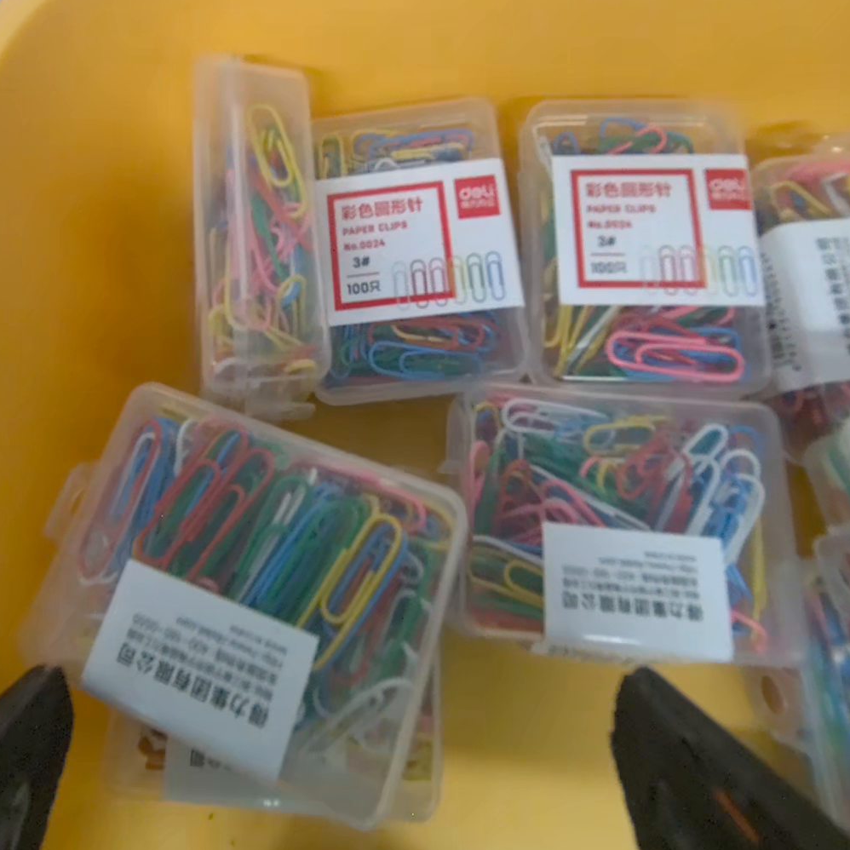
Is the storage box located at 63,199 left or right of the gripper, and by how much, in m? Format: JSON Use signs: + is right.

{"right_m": -0.06}

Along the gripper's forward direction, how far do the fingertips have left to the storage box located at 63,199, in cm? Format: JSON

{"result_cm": 6}

